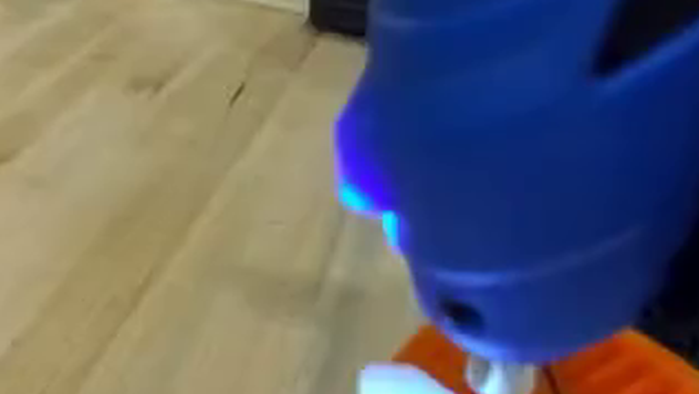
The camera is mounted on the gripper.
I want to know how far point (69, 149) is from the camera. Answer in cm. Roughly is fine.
about 52 cm

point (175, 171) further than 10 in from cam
yes

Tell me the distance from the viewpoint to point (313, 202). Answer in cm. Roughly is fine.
about 51 cm

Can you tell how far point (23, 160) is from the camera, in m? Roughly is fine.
about 0.51 m

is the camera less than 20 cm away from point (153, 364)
no

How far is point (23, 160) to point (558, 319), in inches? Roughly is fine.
about 19 in

